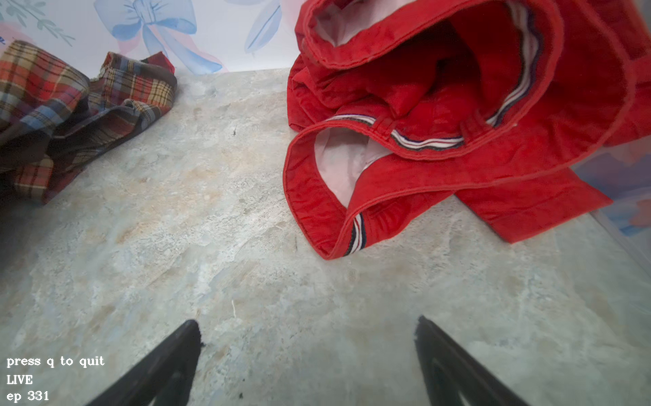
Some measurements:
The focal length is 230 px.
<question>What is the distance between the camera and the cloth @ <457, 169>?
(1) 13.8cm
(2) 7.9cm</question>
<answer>(1) 13.8cm</answer>
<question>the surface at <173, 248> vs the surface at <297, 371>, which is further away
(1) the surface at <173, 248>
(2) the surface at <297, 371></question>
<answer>(1) the surface at <173, 248></answer>
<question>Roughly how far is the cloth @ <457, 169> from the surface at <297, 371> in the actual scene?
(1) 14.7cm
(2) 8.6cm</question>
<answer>(1) 14.7cm</answer>
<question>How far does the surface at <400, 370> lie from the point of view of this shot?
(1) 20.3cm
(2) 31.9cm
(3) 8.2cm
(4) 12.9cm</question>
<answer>(4) 12.9cm</answer>
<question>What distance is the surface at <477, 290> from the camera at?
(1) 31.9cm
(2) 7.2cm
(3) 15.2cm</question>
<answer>(3) 15.2cm</answer>
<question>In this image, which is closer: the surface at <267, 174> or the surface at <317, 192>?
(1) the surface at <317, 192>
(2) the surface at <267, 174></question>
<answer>(1) the surface at <317, 192></answer>
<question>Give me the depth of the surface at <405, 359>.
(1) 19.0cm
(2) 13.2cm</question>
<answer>(2) 13.2cm</answer>
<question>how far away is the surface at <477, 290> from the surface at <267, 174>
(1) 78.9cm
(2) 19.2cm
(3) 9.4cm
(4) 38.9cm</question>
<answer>(2) 19.2cm</answer>
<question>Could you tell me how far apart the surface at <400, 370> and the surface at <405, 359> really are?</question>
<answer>0.6cm</answer>
